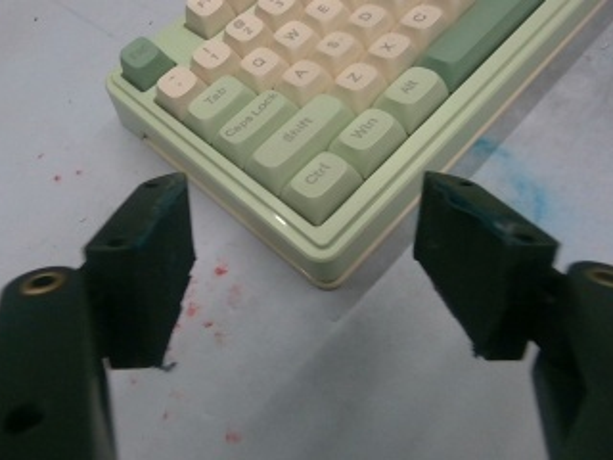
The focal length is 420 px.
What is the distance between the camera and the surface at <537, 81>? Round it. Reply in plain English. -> The surface at <537, 81> sits about 0.17 m away.
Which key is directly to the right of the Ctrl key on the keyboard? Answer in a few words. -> The Win key
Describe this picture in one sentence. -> A light green keyboard with cream and green keys sits on a pale, paint-stained surface, with two dark gripper fingers in the foreground.
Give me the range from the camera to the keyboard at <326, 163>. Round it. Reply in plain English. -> Maybe 0.14 m.
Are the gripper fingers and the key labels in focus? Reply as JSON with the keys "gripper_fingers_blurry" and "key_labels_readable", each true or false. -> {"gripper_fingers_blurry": true, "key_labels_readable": true}
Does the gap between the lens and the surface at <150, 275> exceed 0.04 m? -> Yes
